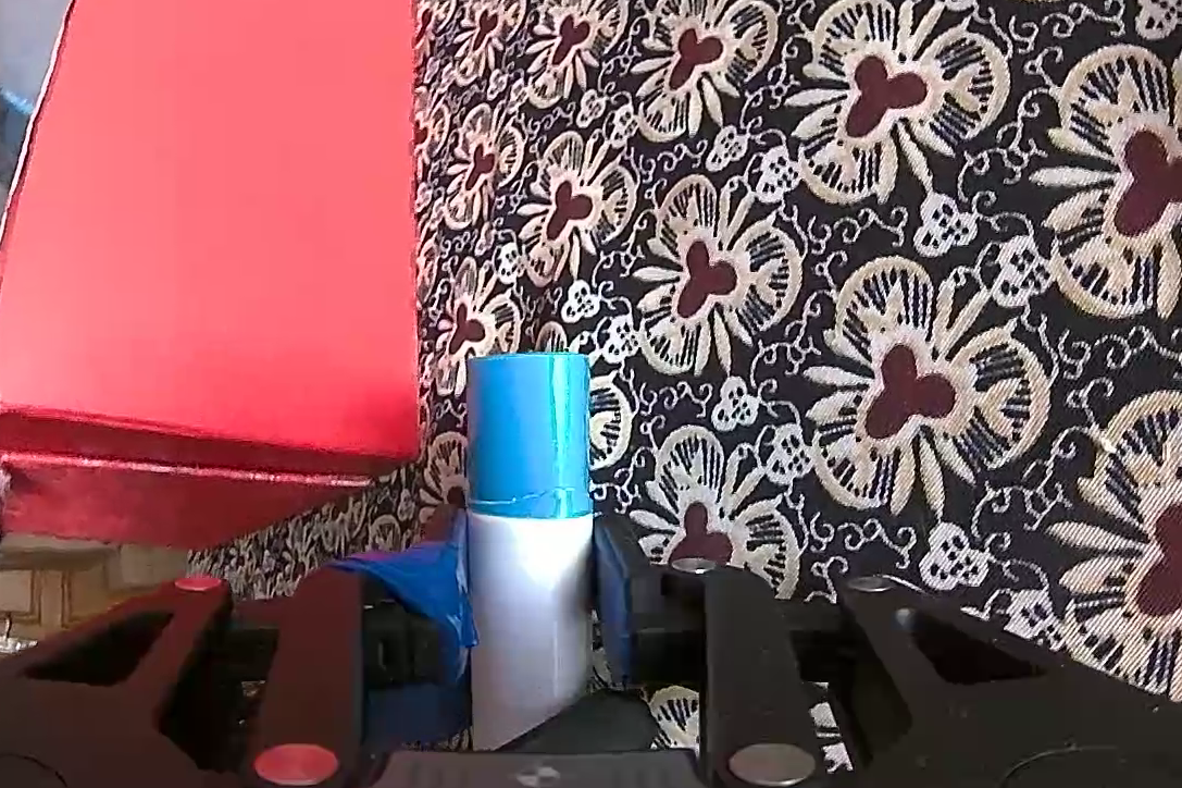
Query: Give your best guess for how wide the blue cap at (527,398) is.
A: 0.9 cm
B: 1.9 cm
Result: B
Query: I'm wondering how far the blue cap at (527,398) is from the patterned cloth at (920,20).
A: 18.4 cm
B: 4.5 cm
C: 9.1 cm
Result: C
